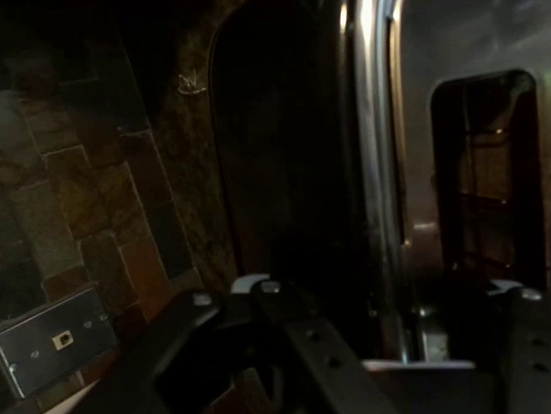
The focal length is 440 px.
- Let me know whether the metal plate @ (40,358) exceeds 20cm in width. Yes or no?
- No
